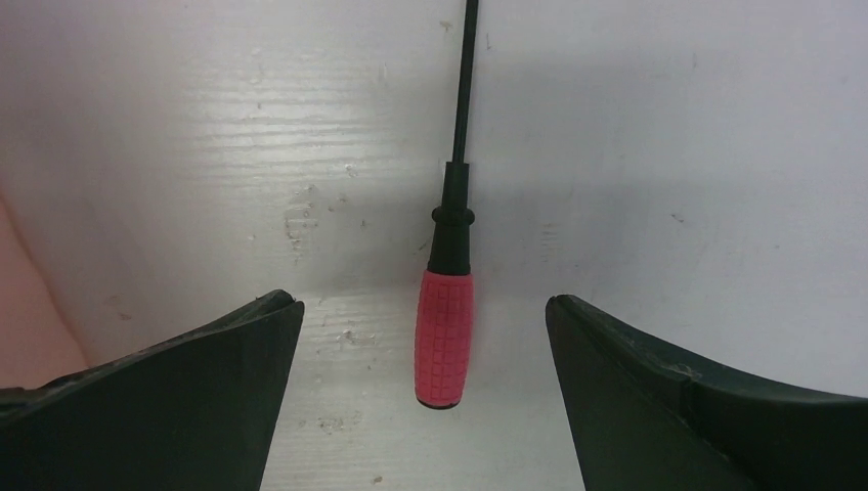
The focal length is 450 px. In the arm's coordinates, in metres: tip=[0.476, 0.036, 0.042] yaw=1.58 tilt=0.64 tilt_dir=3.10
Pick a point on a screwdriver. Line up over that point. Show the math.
Screwdriver: at (444, 314)
Spot straight below the gripper: (420, 279)
Error right in the picture ~ 0.009 m
Error up in the picture ~ -0.012 m
Picture right, in the arm's axes = (cos(yaw), sin(yaw)) = (cos(1.58), sin(1.58)) = (-0.009, 1.000)
Picture up, in the arm's axes = (-sin(yaw), cos(yaw)) = (-1.000, -0.009)
Move = error right * picture right + error up * picture up = 0.009 * (-0.009, 1.000) + (-0.012) * (-1.000, -0.009) = (0.012, 0.009) m
New position = tip + move = (0.476, 0.036) + (0.012, 0.009) = (0.488, 0.045) m
Distance to move = sqrt(0.012**2 + 0.009**2) = 0.015 m
Already lined up (within 0.02 m)? 0.015 < 0.02, so yes
